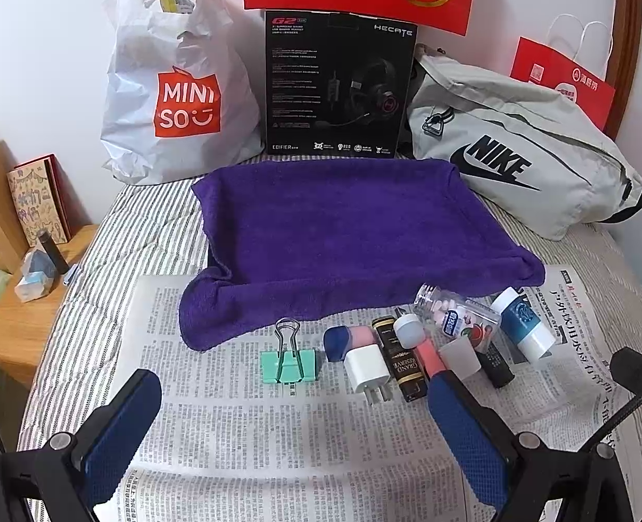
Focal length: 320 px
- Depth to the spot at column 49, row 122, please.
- 44.3 cm
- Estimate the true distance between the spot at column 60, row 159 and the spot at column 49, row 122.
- 9.5 cm
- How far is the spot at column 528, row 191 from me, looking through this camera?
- 38.2 cm
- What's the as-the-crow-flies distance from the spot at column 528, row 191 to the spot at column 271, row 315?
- 39.2 cm
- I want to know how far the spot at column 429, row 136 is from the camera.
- 45.7 cm
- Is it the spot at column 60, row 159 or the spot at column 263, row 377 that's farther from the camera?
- The spot at column 60, row 159
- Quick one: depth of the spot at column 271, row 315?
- 26.8 cm
